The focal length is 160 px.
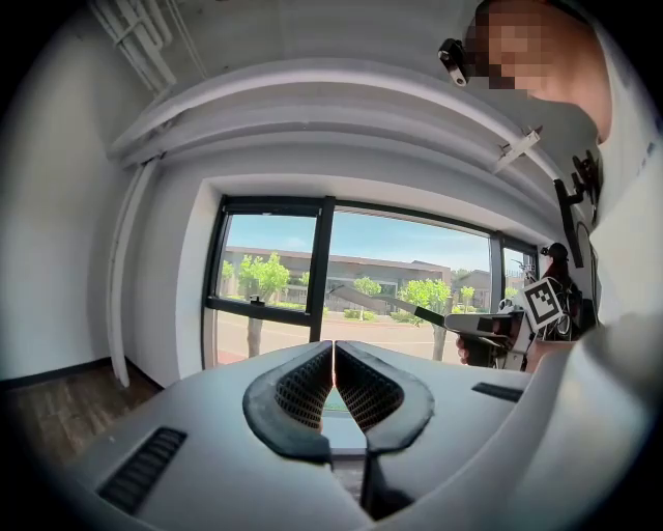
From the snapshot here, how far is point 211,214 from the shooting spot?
106.0 centimetres

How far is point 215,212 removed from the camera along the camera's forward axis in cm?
110.6

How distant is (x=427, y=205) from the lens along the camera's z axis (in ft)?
3.407

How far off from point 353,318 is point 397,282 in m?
0.444

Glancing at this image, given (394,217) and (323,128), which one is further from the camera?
(394,217)

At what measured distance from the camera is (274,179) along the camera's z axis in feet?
3.109

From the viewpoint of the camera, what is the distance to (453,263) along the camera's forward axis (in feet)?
3.945

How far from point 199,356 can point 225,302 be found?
1.795 feet

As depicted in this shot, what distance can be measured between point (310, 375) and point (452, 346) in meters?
1.705

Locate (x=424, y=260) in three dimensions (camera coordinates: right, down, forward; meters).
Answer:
(0.766, -0.036, 1.202)

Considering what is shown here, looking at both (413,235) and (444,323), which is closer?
(444,323)

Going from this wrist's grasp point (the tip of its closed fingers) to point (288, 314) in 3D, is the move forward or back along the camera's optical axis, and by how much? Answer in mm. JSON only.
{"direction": "forward", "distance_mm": 948}

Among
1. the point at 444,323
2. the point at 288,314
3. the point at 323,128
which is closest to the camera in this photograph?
the point at 444,323

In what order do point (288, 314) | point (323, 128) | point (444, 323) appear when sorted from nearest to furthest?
point (444, 323)
point (323, 128)
point (288, 314)

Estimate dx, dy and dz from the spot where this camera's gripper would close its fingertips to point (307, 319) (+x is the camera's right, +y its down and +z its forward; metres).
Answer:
(-0.184, 0.329, 0.940)

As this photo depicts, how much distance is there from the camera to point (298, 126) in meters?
0.733

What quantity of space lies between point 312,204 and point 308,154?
37.3cm

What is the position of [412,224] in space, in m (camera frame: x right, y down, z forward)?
(0.681, -0.345, 1.225)

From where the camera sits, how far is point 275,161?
0.880m

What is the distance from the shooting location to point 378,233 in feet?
3.981

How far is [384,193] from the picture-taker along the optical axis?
990 mm

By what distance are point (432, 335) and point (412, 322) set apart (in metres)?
0.250

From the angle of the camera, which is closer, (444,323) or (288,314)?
(444,323)

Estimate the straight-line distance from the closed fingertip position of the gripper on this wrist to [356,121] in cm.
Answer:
99.3

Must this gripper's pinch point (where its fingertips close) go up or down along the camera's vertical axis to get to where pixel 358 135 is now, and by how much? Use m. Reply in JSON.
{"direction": "up", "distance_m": 0.840}

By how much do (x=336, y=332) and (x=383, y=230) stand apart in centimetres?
88.0

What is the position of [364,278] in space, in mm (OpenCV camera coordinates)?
(241, 102, 1176)
